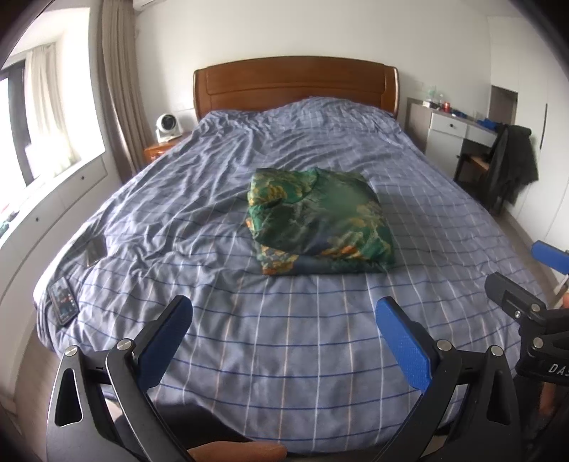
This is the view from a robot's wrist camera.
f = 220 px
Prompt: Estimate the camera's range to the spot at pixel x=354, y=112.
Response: About 4.4 feet.

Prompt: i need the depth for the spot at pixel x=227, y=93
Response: About 5.1 feet.

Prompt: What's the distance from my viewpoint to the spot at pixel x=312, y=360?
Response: About 0.9 feet.

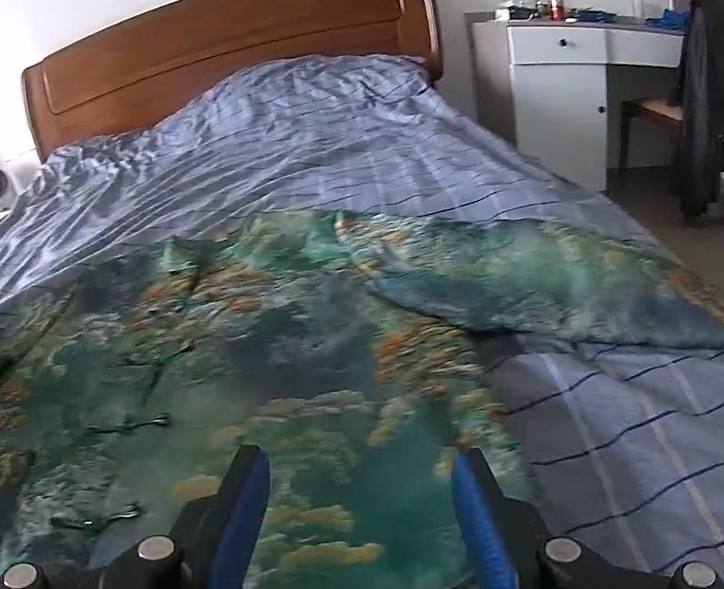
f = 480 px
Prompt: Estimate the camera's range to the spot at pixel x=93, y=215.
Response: About 3.3 feet.

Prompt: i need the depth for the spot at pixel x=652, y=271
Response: About 1.2 feet.

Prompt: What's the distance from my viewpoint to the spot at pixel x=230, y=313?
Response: About 1.5 feet.

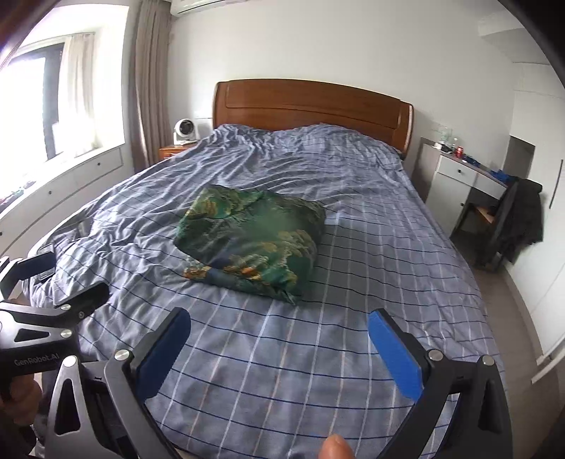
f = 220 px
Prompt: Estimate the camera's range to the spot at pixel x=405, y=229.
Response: About 2.2 feet.

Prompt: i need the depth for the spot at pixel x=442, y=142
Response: About 4.6 feet.

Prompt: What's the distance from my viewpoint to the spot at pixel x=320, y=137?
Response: About 4.6 feet.

